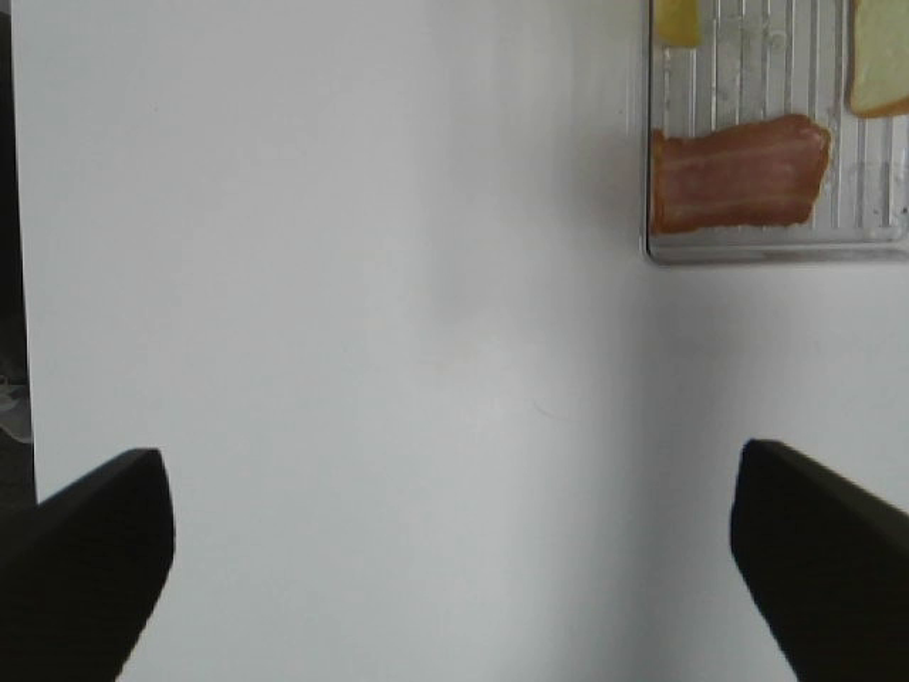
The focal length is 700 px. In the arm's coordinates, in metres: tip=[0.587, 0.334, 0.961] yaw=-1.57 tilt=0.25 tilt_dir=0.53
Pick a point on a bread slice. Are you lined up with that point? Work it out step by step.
Bread slice: at (878, 93)
Going straight down, the gripper lands at: (503, 307)
Offset right in the image ≈ 0.157 m
Offset up in the image ≈ 0.101 m
Image right, in the arm's axes = (cos(yaw), sin(yaw)) = (cos(-1.57), sin(-1.57)) = (0.001, -1.000)
Image up, in the arm's axes = (-sin(yaw), cos(yaw)) = (1.000, 0.001)
Move = offset right * image right + offset up * image up = 0.157 * (0.001, -1.000) + 0.101 * (1.000, 0.001) = (0.101, -0.157) m
Goal = tip + move = (0.587, 0.334) + (0.101, -0.157) = (0.688, 0.177) m
Distance to move = sqrt(0.101^2 + (-0.157)^2) = 0.187 m
Lined up (within 0.02 m)? 0.187 >= 0.02, so no
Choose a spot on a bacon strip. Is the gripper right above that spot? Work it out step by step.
Bacon strip: at (753, 174)
Going straight down, the gripper lands at: (503, 307)
Offset right in the image ≈ 0.112 m
Offset up in the image ≈ 0.067 m
Image right, in the arm's axes = (cos(yaw), sin(yaw)) = (cos(-1.57), sin(-1.57)) = (0.001, -1.000)
Image up, in the arm's axes = (-sin(yaw), cos(yaw)) = (1.000, 0.001)
Move = offset right * image right + offset up * image up = 0.112 * (0.001, -1.000) + 0.067 * (1.000, 0.001) = (0.067, -0.112) m
Goal = tip + move = (0.587, 0.334) + (0.067, -0.112) = (0.654, 0.222) m
Distance to move = sqrt(0.067^2 + (-0.112)^2) = 0.131 m
Lined up (within 0.02 m)? 0.131 >= 0.02, so no
